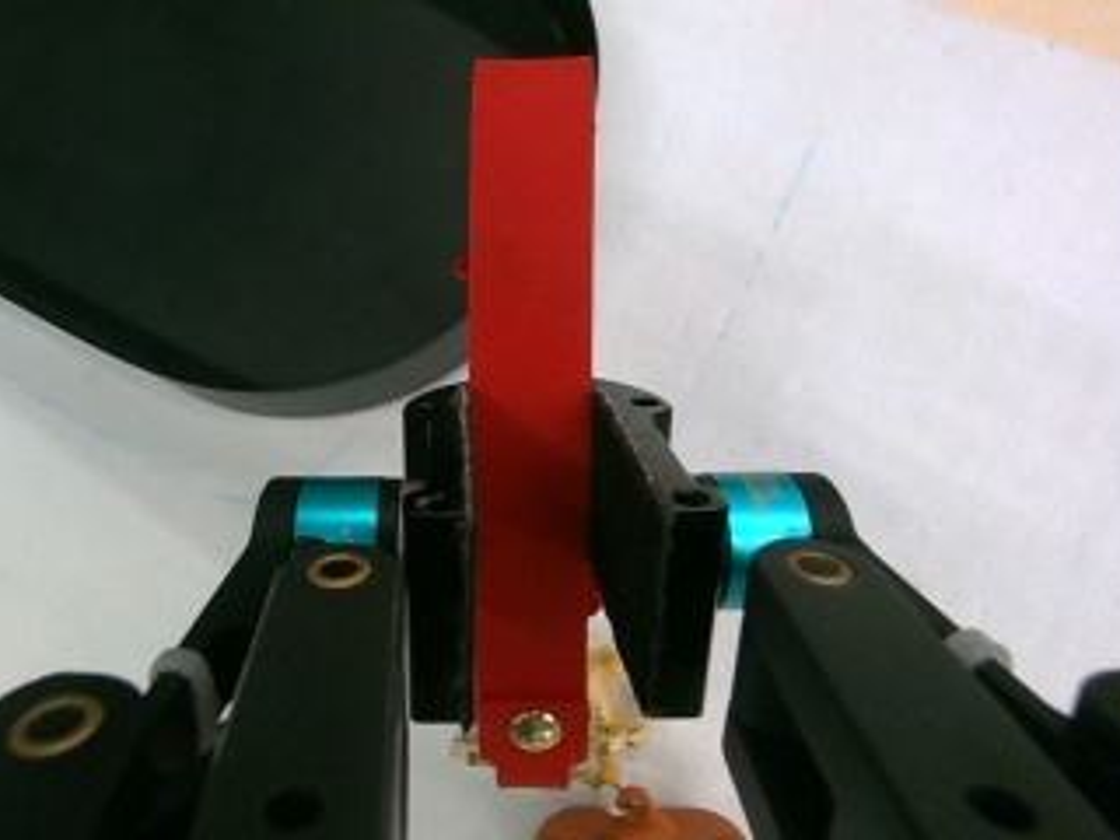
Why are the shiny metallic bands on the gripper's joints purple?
They're actually turquoise blue, not purple.
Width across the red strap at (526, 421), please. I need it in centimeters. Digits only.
1.5
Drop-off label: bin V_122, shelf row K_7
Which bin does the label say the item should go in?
Bin V_122
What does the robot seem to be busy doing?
Gripping and moving a red strap-like object
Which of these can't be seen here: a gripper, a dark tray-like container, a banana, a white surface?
Banana
